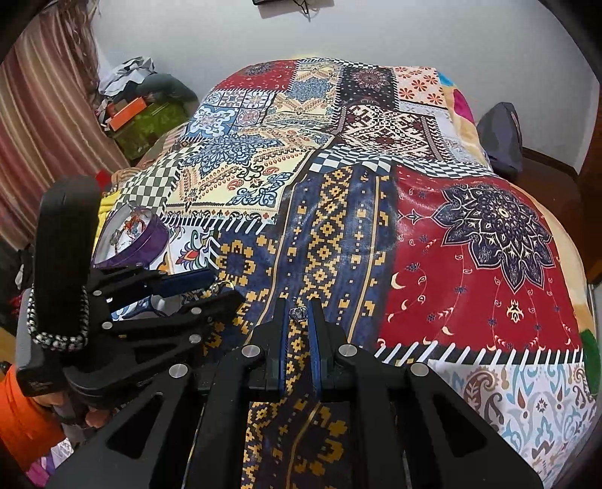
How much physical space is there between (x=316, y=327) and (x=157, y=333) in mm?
94

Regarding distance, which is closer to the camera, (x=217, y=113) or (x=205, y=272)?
(x=205, y=272)

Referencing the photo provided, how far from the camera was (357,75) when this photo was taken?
0.461 metres

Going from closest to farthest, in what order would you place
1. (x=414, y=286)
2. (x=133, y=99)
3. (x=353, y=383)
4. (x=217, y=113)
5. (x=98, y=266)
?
(x=353, y=383) → (x=414, y=286) → (x=98, y=266) → (x=217, y=113) → (x=133, y=99)

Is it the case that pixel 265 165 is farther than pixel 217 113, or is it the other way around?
pixel 217 113

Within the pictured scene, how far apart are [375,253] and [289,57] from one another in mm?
1426

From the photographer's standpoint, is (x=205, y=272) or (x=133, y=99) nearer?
(x=205, y=272)

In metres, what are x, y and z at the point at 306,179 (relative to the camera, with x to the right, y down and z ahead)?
(0.012, -0.062, 0.205)

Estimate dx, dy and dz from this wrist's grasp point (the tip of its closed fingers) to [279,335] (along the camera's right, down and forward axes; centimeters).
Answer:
(-0.6, -0.2, -4.2)

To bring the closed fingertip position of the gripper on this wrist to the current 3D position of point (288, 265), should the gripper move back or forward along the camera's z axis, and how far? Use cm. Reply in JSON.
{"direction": "forward", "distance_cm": 5.0}

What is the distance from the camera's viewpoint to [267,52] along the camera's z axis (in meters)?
1.018

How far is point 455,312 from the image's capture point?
96 millimetres

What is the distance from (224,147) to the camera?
10.93 inches

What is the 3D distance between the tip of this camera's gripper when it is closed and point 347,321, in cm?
3.6

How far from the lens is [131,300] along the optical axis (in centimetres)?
15.1

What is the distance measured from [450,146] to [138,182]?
541mm

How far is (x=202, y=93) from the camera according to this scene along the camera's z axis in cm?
133.4

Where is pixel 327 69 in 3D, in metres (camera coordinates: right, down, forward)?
(0.095, -0.502, 0.503)

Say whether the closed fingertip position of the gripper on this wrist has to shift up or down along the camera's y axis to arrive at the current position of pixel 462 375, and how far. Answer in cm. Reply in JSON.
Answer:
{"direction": "down", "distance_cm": 2.1}

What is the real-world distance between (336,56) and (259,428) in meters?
1.484

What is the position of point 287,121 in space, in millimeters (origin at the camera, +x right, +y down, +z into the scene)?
(-13, -277, 454)

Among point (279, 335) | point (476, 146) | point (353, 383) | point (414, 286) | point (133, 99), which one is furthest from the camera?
point (133, 99)

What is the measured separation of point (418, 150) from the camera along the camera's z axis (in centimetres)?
32.9

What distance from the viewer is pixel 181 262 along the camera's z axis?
214 millimetres

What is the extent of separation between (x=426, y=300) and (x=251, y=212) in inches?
5.91

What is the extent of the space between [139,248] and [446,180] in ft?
1.019

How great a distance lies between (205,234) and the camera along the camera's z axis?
213 millimetres
